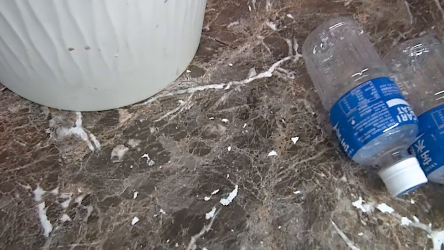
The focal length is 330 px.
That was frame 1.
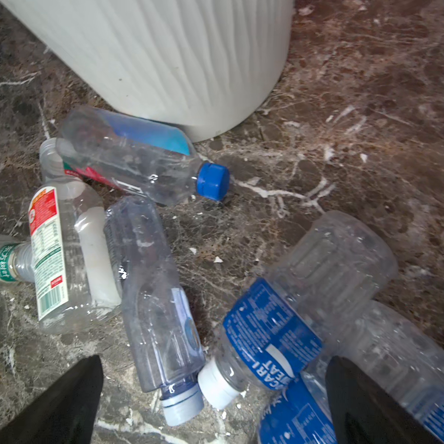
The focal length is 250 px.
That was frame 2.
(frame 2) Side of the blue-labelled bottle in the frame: left.
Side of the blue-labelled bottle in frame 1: right.
